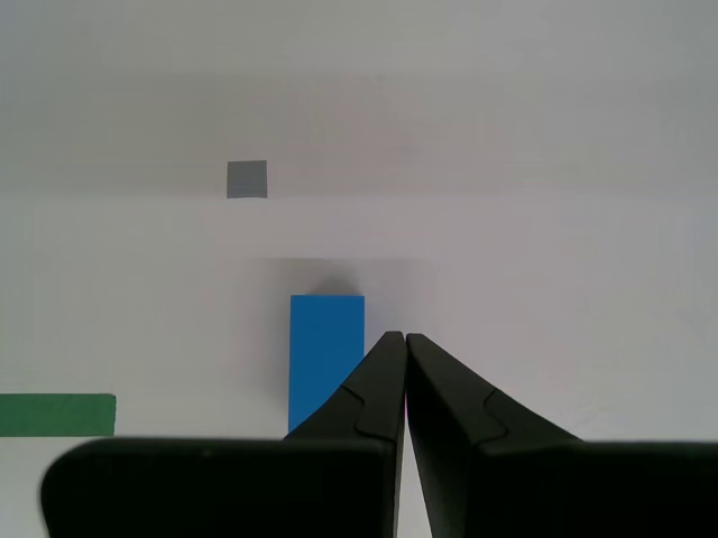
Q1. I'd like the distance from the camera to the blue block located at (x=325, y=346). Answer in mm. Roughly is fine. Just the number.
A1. 229

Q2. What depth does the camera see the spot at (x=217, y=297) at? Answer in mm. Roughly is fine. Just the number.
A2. 271

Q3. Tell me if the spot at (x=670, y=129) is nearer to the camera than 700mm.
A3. yes

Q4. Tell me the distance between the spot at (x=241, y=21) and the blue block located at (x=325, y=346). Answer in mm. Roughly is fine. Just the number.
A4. 225

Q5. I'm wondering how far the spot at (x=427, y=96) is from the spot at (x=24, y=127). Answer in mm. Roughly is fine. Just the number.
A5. 266

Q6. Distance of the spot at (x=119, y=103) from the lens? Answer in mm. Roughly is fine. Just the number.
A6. 284

